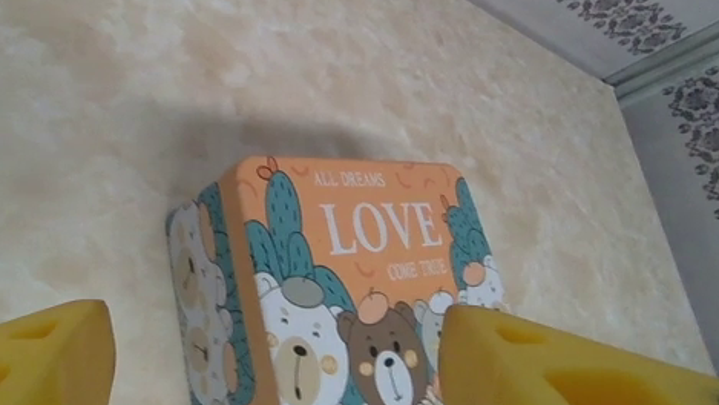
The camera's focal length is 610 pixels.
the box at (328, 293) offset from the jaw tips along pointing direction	13.8 centimetres
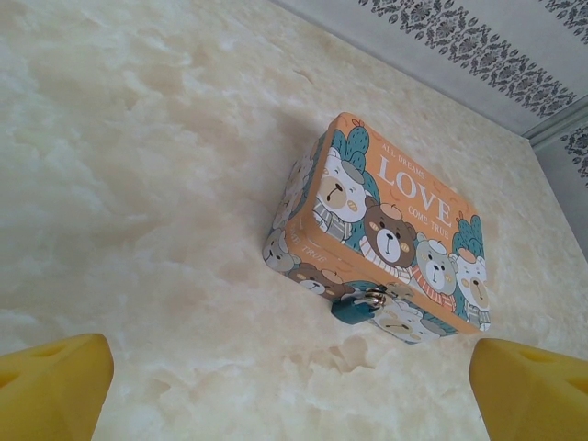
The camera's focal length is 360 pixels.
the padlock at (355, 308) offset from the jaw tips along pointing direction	15.3 centimetres
